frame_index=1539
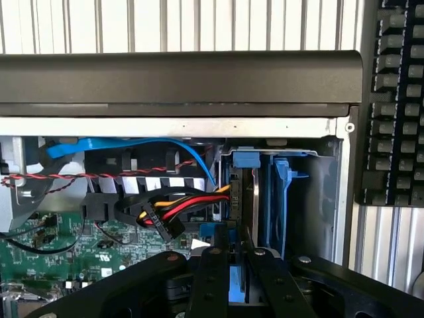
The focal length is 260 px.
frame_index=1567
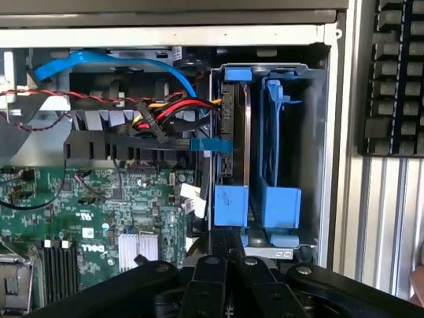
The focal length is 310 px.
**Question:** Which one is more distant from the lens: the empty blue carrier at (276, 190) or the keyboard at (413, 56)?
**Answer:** The keyboard

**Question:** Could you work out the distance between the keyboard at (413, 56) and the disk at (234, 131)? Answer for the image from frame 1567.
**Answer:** About 223 millimetres

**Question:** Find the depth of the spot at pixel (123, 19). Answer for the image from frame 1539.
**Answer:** About 314 millimetres

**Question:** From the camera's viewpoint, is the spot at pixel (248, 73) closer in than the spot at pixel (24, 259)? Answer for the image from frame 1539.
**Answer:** Yes

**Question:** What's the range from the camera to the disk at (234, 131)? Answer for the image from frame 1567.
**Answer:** About 198 millimetres

